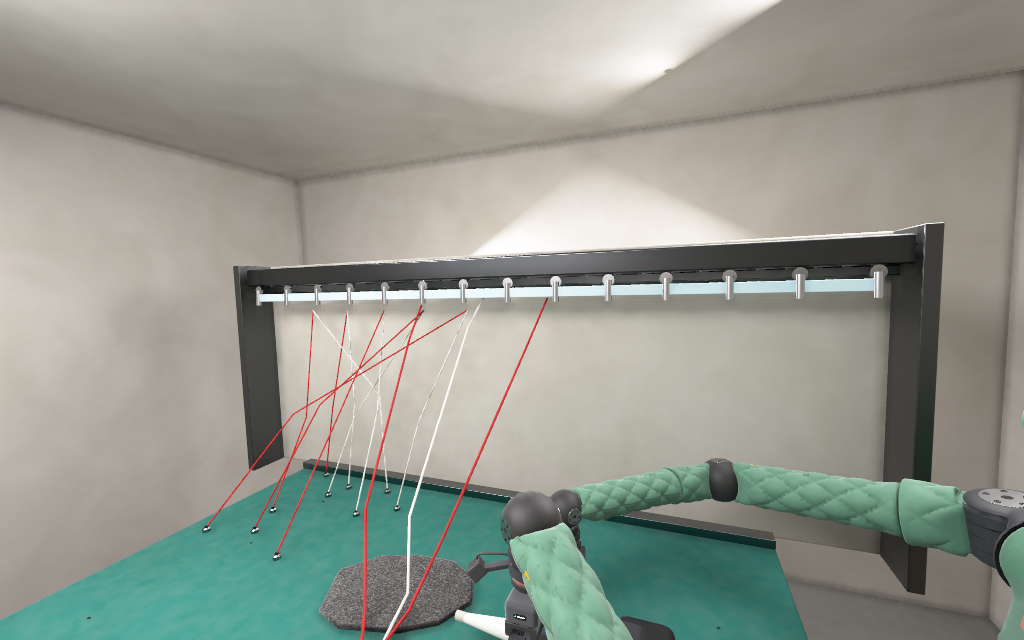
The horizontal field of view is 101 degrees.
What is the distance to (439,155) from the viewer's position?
8.752ft

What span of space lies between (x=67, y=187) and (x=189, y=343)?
3.052ft

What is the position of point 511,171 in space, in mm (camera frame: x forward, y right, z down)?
(2583, -3, -904)

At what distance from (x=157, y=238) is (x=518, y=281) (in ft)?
6.96

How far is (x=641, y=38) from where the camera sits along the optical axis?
1.45 m

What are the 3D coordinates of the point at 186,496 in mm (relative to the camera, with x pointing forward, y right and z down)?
(2480, -1902, 1031)

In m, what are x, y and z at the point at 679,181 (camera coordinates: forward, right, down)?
(2.251, 0.888, -0.735)

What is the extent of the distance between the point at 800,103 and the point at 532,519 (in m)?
2.37

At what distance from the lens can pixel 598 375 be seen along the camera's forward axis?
1597 mm

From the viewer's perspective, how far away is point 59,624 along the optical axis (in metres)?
1.07

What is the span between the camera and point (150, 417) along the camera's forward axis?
230.9 centimetres

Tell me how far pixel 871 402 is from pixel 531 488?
1.19 meters

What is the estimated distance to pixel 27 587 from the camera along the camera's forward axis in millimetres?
1873

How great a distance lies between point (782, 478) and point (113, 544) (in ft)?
9.89

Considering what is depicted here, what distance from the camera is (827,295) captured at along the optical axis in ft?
4.32

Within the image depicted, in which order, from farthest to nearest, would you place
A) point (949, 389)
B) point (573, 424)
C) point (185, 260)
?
point (185, 260) > point (949, 389) > point (573, 424)

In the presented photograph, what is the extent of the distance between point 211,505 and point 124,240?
1616 mm

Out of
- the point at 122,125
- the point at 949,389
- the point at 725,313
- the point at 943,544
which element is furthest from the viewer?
the point at 122,125

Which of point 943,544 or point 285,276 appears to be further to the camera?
point 285,276

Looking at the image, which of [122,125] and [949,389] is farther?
[122,125]

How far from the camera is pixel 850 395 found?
1.32 m

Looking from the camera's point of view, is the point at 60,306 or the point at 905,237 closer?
the point at 905,237

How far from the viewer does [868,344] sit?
50.76 inches
